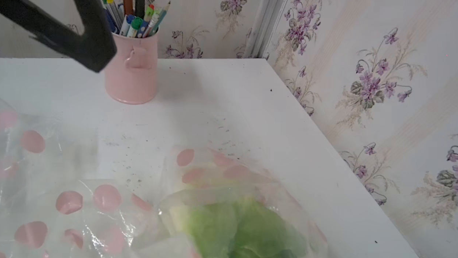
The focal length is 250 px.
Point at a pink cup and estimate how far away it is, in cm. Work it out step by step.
Location: (131, 69)
Opposite edges: (130, 103), (131, 37)
Size in pixels = √((131 − 130)² + (103 − 37)²) = 66 px
Physical size ≈ 10.7 cm
Depth = focal length × physical size / size in pixels = 250 × 10.7 / 66 = 40.5 cm
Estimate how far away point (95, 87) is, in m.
0.444
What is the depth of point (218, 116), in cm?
49.0
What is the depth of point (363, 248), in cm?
39.4
